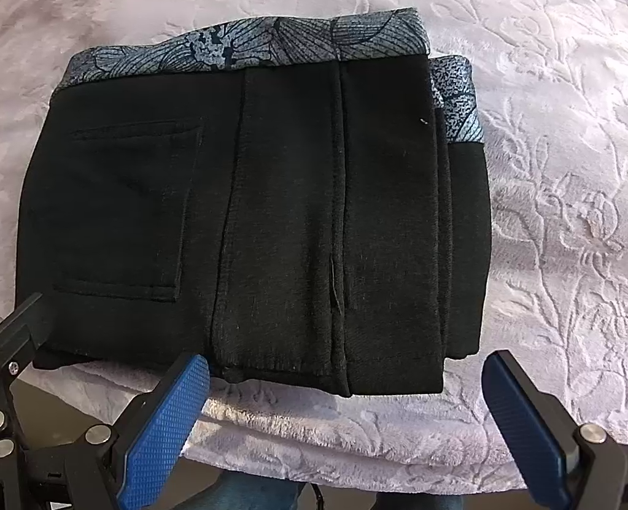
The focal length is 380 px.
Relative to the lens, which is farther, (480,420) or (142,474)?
(480,420)

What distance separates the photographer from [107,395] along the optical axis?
22.9 centimetres

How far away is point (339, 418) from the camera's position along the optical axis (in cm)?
18.9

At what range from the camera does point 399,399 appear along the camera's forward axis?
0.192m

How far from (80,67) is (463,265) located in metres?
0.300

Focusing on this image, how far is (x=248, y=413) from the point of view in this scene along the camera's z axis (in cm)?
19.2

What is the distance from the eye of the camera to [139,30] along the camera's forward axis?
0.965 ft

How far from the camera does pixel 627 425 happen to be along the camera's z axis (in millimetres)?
164

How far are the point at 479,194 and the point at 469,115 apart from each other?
4.0 centimetres

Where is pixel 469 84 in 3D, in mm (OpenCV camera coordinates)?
(77, -87, 165)

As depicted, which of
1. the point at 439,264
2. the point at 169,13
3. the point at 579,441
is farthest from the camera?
the point at 169,13

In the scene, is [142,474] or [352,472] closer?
[142,474]

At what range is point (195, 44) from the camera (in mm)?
203

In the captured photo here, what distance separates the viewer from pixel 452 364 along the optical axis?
19.3cm

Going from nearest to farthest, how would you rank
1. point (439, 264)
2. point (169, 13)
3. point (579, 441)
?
1. point (579, 441)
2. point (439, 264)
3. point (169, 13)

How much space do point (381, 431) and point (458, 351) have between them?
6.1 centimetres

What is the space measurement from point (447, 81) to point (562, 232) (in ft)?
0.361

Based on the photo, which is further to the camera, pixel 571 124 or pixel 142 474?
pixel 571 124

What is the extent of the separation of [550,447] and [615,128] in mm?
229

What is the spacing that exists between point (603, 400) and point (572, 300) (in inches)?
2.88

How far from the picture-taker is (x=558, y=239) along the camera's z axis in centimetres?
18.5

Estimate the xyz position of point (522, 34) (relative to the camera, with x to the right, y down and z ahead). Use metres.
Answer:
(0.143, -0.157, 0.201)

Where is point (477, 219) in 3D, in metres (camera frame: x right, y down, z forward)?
(0.077, -0.017, 0.165)
